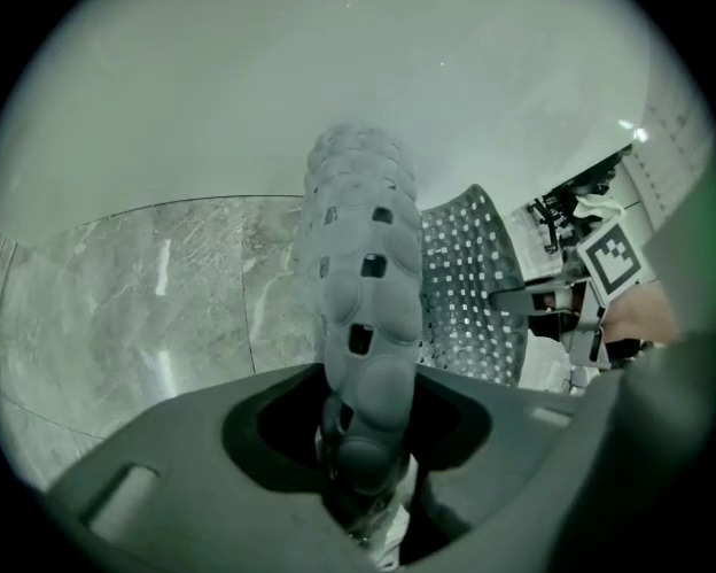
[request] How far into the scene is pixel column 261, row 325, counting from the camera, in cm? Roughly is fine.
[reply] 19
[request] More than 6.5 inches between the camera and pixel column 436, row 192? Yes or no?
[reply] Yes
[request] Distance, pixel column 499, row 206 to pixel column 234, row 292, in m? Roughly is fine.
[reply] 0.65
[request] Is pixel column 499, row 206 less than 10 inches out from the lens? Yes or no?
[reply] No
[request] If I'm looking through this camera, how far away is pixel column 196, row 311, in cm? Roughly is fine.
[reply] 16
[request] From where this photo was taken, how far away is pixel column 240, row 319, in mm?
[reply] 183
